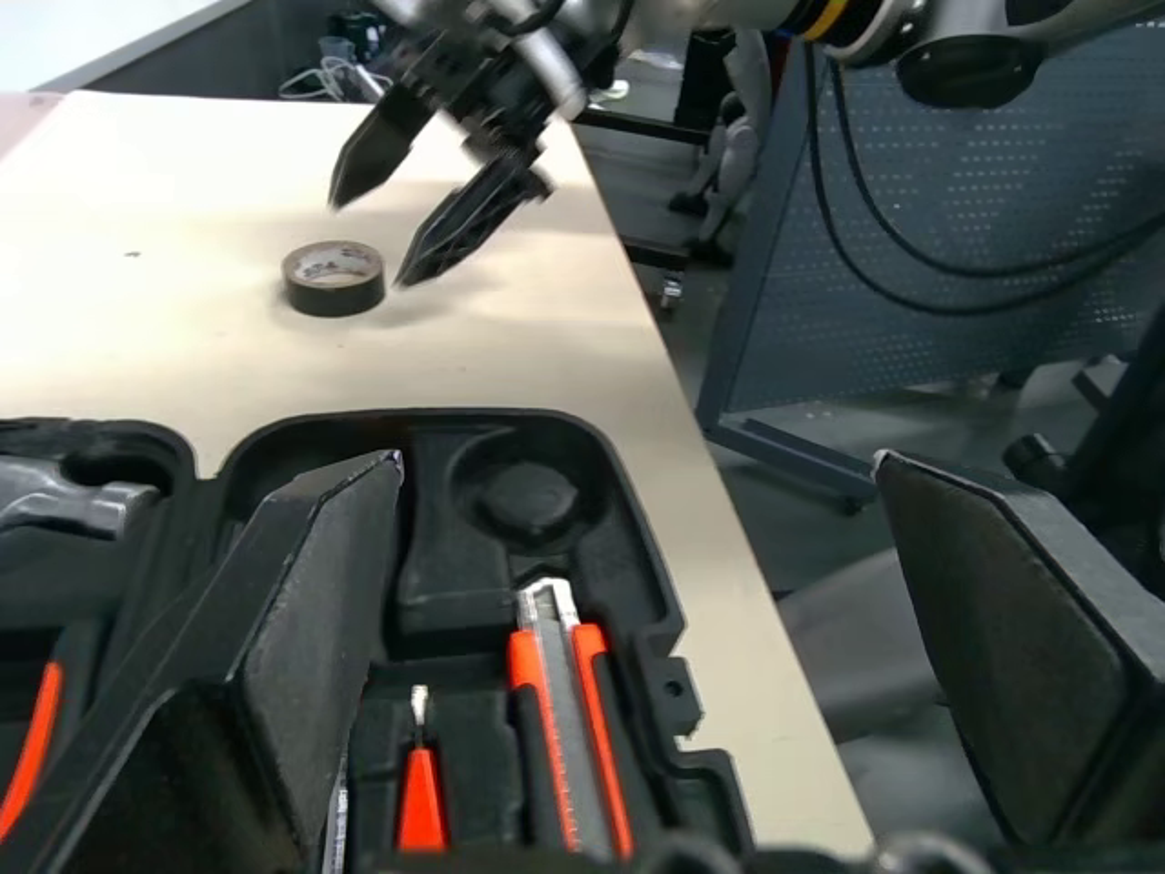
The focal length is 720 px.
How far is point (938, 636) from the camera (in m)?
0.087
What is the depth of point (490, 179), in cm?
34.0
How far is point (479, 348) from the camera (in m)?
0.358
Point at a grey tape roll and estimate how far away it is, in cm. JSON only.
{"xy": [334, 277], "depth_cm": 37.6}
